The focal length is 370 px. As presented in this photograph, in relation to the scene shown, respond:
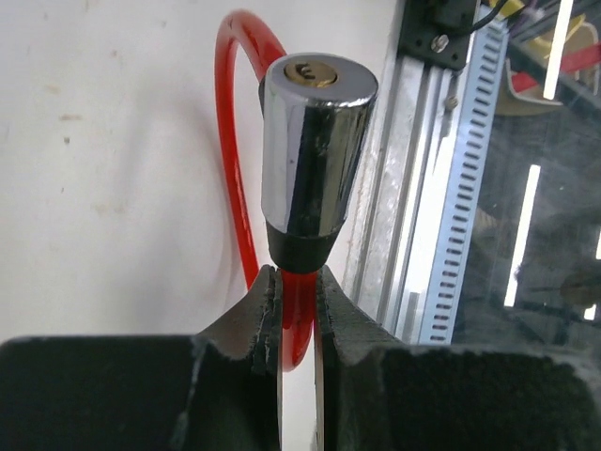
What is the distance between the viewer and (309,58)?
0.082 metres

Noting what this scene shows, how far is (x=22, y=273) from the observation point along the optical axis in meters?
0.257

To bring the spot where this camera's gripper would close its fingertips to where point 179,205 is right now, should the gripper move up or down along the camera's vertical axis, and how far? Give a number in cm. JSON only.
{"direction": "up", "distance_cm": 3.7}

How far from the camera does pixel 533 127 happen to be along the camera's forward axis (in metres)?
0.382

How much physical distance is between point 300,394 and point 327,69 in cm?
29.9

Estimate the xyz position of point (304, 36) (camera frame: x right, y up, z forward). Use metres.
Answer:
(0.003, 0.162, 0.306)

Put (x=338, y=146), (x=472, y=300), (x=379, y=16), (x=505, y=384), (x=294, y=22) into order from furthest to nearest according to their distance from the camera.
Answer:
(x=472, y=300) → (x=379, y=16) → (x=294, y=22) → (x=338, y=146) → (x=505, y=384)

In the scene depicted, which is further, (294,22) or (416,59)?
(416,59)

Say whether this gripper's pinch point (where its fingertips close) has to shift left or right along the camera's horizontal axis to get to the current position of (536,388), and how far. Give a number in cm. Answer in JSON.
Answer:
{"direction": "right", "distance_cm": 2.0}

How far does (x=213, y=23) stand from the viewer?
0.286m

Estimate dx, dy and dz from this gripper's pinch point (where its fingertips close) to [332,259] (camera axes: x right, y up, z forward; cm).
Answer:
(2.8, -0.9, 17.4)

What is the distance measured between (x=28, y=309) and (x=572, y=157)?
0.529 metres

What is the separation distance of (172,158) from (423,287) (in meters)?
0.252

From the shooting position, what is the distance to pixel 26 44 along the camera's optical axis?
0.252 m

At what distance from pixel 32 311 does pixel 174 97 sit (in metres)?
0.187

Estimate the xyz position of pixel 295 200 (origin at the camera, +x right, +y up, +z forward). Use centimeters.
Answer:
(-0.1, 0.7, 9.1)

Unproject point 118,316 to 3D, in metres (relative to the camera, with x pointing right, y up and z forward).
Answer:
(-0.138, -0.066, 0.276)

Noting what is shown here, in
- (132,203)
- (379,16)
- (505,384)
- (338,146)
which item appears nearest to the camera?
(505,384)

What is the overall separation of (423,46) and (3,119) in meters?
0.340

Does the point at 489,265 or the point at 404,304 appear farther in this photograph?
the point at 489,265

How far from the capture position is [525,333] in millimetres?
391

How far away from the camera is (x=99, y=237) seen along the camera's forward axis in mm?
270

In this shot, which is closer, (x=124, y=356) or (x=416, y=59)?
(x=124, y=356)

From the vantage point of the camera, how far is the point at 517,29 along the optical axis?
37.0cm

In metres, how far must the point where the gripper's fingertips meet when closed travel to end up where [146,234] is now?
0.176

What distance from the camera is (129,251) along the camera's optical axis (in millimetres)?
276

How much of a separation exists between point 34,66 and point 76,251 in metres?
0.132
